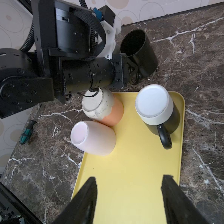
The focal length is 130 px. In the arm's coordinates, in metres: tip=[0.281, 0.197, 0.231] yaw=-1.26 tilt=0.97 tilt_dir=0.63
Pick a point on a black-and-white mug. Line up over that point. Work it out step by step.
Black-and-white mug: pixel (156, 108)
Going straight down, the gripper lands at: (170, 175)
Gap right in the picture ≈ 0.004 m
Gap up in the picture ≈ 0.106 m
Picture right, in the arm's axes = (cos(yaw), sin(yaw)) = (cos(-1.26), sin(-1.26)) = (0.306, -0.952)
Picture up, in the arm's axes = (-sin(yaw), cos(yaw)) = (0.952, 0.306)
Move = gap right × picture right + gap up × picture up = 0.004 × (0.306, -0.952) + 0.106 × (0.952, 0.306) = (0.102, 0.029) m
Goal = tip + move = (0.281, 0.197) + (0.102, 0.029) = (0.383, 0.226) m
Distance to move = √(0.102² + 0.029²) = 0.106 m
Lined up to begin with (within 0.02 m)? 0.106 ≥ 0.02, so no
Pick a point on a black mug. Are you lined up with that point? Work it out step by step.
Black mug: pixel (138, 52)
Going straight down, the gripper lands at: (170, 175)
Gap right in the picture ≈ -0.025 m
Gap up in the picture ≈ 0.258 m
Picture right, in the arm's axes = (cos(yaw), sin(yaw)) = (cos(-1.26), sin(-1.26)) = (0.306, -0.952)
Picture up, in the arm's axes = (-sin(yaw), cos(yaw)) = (0.952, 0.306)
Move = gap right × picture right + gap up × picture up = -0.025 × (0.306, -0.952) + 0.258 × (0.952, 0.306) = (0.238, 0.103) m
Goal = tip + move = (0.281, 0.197) + (0.238, 0.103) = (0.519, 0.300) m
Distance to move = √(0.238² + 0.103²) = 0.259 m
Lined up (within 0.02 m)? 0.259 ≥ 0.02, so no
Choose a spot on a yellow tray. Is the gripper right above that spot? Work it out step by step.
Yellow tray: pixel (125, 155)
Going straight down, the gripper lands at: (170, 175)
Gap right in the picture ≈ -0.110 m
Gap up in the picture ≈ 0.046 m
Picture right, in the arm's axes = (cos(yaw), sin(yaw)) = (cos(-1.26), sin(-1.26)) = (0.306, -0.952)
Picture up, in the arm's axes = (-sin(yaw), cos(yaw)) = (0.952, 0.306)
Move = gap right × picture right + gap up × picture up = -0.110 × (0.306, -0.952) + 0.046 × (0.952, 0.306) = (0.010, 0.119) m
Goal = tip + move = (0.281, 0.197) + (0.010, 0.119) = (0.291, 0.316) m
Distance to move = √(0.010² + 0.119²) = 0.119 m
Lined up (within 0.02 m)? 0.119 ≥ 0.02, so no
